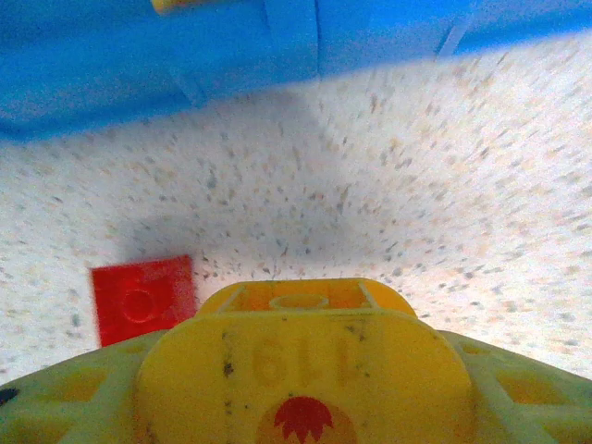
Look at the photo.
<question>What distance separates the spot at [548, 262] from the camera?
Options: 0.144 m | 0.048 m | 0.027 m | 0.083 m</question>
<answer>0.144 m</answer>
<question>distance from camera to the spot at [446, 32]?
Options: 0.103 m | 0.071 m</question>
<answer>0.103 m</answer>
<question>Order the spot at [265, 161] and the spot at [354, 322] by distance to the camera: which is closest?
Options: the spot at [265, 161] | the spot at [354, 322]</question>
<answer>the spot at [354, 322]</answer>
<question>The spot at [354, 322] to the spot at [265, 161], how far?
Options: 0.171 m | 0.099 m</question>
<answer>0.099 m</answer>
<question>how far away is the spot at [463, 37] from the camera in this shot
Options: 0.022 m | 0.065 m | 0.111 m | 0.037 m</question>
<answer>0.111 m</answer>
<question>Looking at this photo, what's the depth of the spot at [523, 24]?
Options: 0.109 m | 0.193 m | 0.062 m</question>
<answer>0.109 m</answer>
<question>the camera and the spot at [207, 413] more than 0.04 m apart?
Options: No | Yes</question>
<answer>Yes</answer>
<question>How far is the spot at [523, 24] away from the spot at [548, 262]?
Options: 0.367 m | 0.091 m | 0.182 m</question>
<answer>0.091 m</answer>
